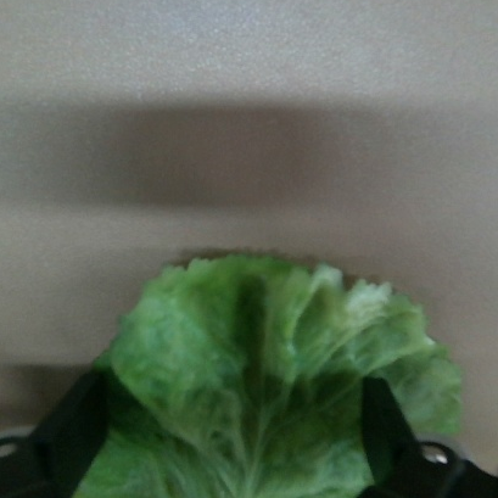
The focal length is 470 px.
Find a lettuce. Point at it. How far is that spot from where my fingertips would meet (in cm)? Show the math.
Where the fingertips would meet: at (237, 391), depth ≈ 16.4 cm
Lettuce: at (236, 363), depth ≈ 13.6 cm
Forward = object depth − fingertip depth = 13.6 − 16.4 = -2.8 cm
Right of the fingertips ≈ 0.2 cm
Down from the fingertips ≈ -1.8 cm
Total distance = √(forward² + right² + down²) = √((-2.8)² + 0.2² + (-1.8)²) = 3.3 cm
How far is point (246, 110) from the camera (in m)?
0.134
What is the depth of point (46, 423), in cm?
12.0
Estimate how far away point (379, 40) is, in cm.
13.1
